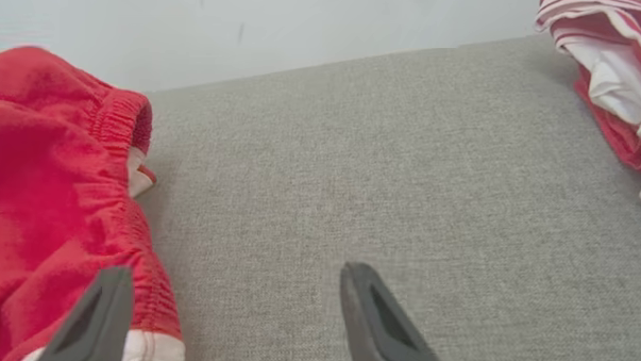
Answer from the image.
Query: I'm trying to tell which is farther from the camera, the spot at (325, 74) or the spot at (93, 99).
Result: the spot at (325, 74)
Query: I'd like the distance from the camera to the spot at (324, 295).
Result: 189 millimeters
Query: Please report the distance between the lens and the spot at (225, 102).
Result: 364 millimeters
Query: What's the depth to the spot at (550, 301)?
Result: 178 millimeters
Query: Quick check: how far is the spot at (225, 102) from the spot at (93, 99)?
Result: 149 millimeters
Query: closer to camera: the spot at (378, 267) or the spot at (474, 61)?
Result: the spot at (378, 267)
